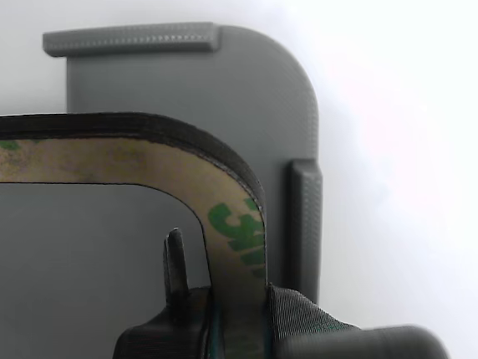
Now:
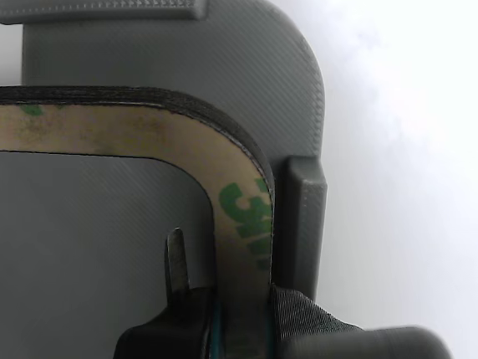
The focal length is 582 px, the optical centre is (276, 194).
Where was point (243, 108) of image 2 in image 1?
[253, 122]
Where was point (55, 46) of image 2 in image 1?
[95, 76]
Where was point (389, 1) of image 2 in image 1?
[372, 30]
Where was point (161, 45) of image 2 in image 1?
[184, 73]
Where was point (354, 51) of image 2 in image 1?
[345, 76]
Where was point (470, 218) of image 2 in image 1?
[455, 216]
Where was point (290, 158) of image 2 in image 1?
[293, 161]
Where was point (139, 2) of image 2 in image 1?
[167, 37]
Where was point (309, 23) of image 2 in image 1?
[305, 54]
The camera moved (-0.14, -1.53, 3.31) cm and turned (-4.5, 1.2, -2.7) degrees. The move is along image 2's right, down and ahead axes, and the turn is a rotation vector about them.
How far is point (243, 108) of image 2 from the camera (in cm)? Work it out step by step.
In image 1: (253, 122)
Lens distortion: small
With the camera's turn undone = (253, 122) rotated by (4.5, -1.2, 2.7) degrees = (245, 74)
Parallax in y = 74 - 108 = -34 px
Pixels from centre = 74 - 194 = -120 px
Depth = (focal length * move down - pixels from centre * move ahead) / parallax = (582 * (-1.53) - (-120) * 3.31) / (-34) = (-890.46 - (-397.2)) / (-34) = -493.26 / (-34) = 14.5 cm
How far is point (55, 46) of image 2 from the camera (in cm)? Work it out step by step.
In image 1: (95, 76)
Lens distortion: too large to triangulate
Depth: about 14.1 cm
